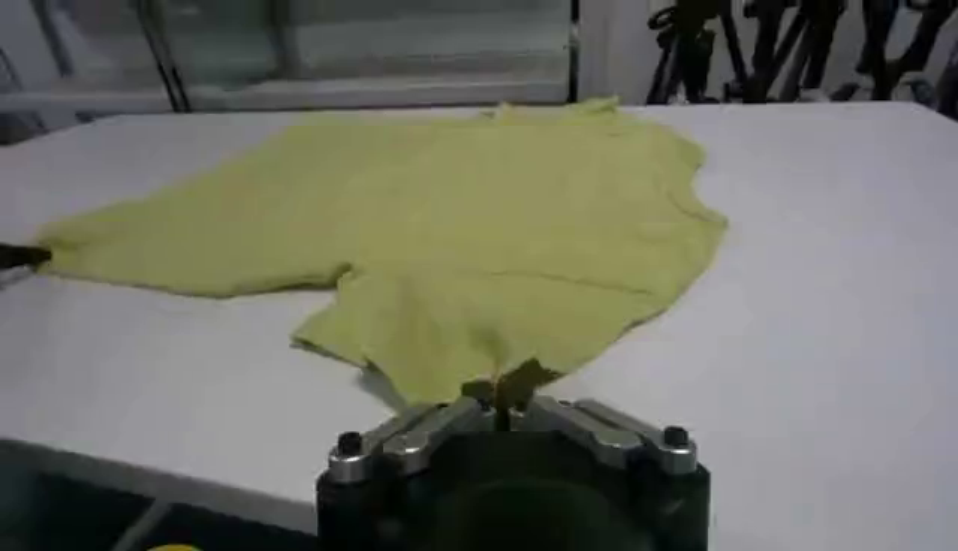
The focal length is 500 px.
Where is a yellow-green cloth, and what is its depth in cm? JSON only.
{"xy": [506, 232], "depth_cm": 36.5}
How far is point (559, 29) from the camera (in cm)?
132.7
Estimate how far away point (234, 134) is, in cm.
68.1
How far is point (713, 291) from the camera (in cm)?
28.7
